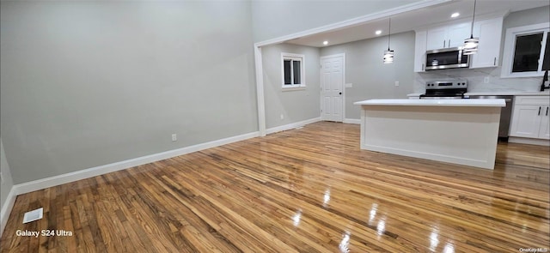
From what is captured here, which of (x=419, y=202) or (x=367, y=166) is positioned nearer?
(x=419, y=202)

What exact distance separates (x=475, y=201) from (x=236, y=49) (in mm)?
4557

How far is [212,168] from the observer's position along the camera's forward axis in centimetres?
369

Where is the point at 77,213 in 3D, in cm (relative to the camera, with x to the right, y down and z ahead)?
(-204, 91, 251)

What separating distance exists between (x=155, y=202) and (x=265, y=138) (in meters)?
3.13

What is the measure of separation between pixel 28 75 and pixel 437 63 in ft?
22.7

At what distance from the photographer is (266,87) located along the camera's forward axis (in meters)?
5.94

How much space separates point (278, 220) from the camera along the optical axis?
7.19ft

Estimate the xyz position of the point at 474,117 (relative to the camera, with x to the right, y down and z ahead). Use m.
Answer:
(2.62, -0.12, 3.18)

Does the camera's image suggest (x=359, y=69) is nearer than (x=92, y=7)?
No

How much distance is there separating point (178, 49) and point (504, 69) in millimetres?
6126

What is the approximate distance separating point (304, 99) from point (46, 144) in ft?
18.3

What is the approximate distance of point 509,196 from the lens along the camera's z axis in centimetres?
246

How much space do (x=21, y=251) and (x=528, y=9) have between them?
7.59 meters

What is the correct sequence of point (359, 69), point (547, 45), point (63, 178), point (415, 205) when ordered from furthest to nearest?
point (359, 69)
point (547, 45)
point (63, 178)
point (415, 205)

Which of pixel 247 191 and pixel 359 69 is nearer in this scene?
pixel 247 191

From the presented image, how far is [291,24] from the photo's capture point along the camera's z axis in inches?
177

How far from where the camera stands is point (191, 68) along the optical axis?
14.6ft

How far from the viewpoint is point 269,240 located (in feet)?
6.30

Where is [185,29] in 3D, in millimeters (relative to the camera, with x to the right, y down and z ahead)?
(-1597, -1727, 4316)

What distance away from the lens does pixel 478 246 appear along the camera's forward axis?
176 cm

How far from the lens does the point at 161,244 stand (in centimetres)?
193

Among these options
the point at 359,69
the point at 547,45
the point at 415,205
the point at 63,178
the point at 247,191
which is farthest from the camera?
the point at 359,69
